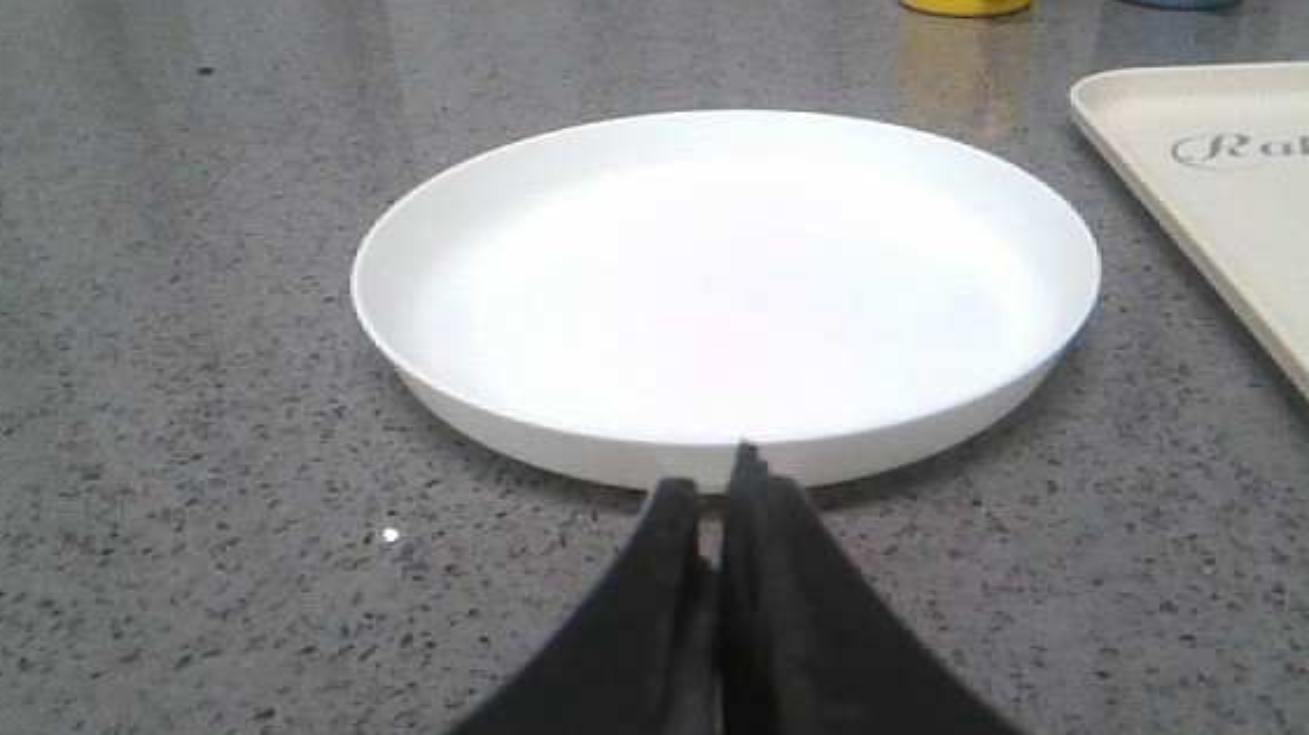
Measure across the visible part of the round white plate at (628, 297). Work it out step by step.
Physical size ≈ 17.0 cm
Edge pixels: (358, 314), (1097, 287)
Apparent size = √((1097 - 358)² + (314 - 287)²) = 739 px
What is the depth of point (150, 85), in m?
0.486
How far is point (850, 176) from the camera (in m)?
0.362
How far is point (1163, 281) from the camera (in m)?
0.312
